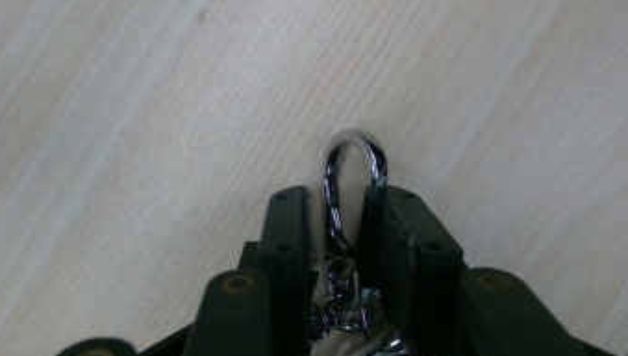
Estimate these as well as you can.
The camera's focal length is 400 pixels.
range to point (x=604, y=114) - 11.0 centimetres
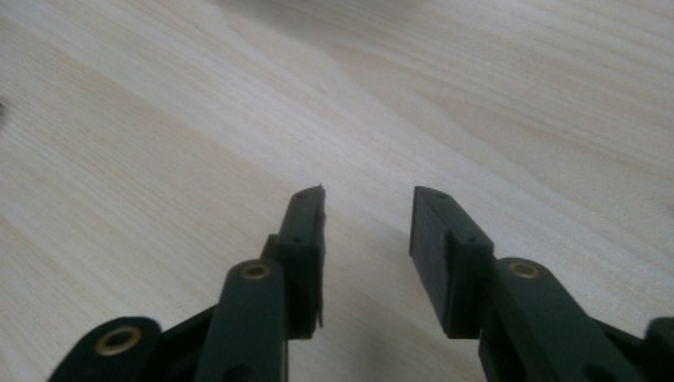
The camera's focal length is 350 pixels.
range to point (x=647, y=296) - 11.5 centimetres
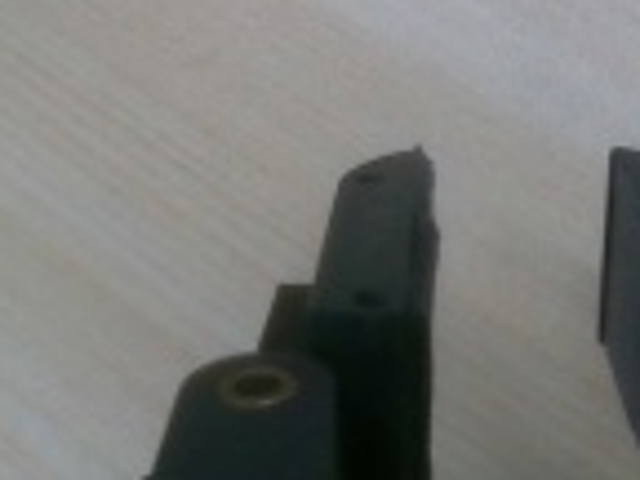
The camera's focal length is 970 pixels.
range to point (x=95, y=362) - 15.5 centimetres
